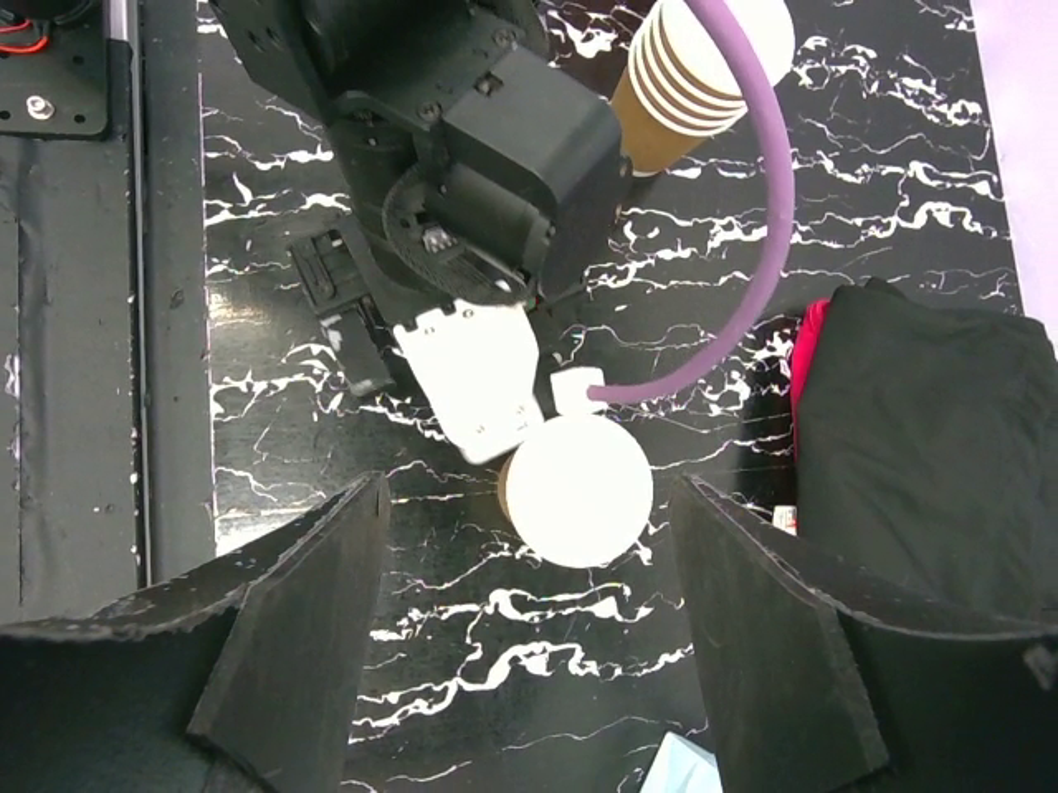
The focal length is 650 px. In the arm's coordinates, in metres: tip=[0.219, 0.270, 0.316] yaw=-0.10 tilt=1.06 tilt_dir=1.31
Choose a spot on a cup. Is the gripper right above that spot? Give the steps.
Cup: at (678, 98)
Spot straight below the gripper: (409, 504)
Error right in the image ≈ 0.145 m
Error up in the image ≈ 0.246 m
Image right, in the arm's axes = (cos(yaw), sin(yaw)) = (cos(-0.10), sin(-0.10)) = (0.995, -0.100)
Image up, in the arm's axes = (-sin(yaw), cos(yaw)) = (0.100, 0.995)
Move = error right × image right + error up × image up = 0.145 × (0.995, -0.100) + 0.246 × (0.100, 0.995) = (0.169, 0.230) m
Goal = tip + move = (0.219, 0.270) + (0.169, 0.230) = (0.388, 0.500) m
Distance to move = √(0.169² + 0.230²) = 0.285 m
Lined up (within 0.02 m)? 0.285 ≥ 0.02, so no
